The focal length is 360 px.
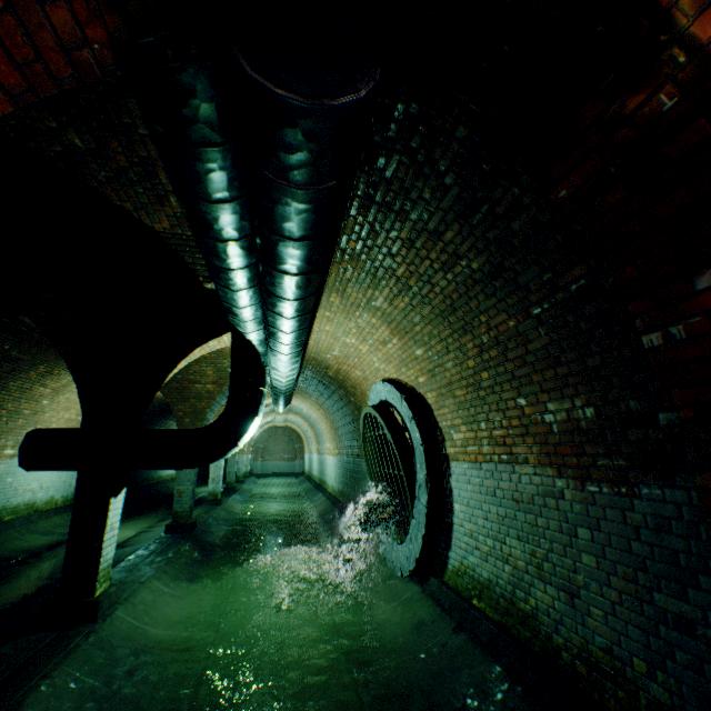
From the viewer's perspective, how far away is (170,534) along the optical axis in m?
8.94

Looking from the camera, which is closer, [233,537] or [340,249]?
[340,249]

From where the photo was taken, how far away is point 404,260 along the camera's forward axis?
3996 mm

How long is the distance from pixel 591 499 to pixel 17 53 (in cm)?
398

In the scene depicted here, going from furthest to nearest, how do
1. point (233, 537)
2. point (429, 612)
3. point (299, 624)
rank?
1. point (233, 537)
2. point (299, 624)
3. point (429, 612)

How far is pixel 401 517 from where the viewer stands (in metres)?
6.42

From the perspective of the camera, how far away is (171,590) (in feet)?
19.3

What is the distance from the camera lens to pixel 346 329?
654cm

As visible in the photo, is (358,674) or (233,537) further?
(233,537)

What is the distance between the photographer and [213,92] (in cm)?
182

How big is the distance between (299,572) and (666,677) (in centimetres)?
678

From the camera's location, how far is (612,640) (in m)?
2.54

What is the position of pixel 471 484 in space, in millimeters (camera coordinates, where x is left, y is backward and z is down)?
(-1455, -4457, 1623)

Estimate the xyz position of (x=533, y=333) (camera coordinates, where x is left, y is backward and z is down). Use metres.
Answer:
(-1.60, -3.19, -0.19)

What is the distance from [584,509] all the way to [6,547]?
12.6m

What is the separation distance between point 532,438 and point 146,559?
24.5 feet

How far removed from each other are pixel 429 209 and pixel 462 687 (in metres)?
4.55

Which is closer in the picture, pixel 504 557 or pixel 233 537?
pixel 504 557

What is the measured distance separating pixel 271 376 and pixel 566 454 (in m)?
5.77

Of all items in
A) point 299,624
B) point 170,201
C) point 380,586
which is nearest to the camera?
point 170,201

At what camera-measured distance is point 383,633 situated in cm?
469

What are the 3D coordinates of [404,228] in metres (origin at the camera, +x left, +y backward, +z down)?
(-0.50, -3.56, -1.27)

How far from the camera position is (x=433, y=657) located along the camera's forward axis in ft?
13.1
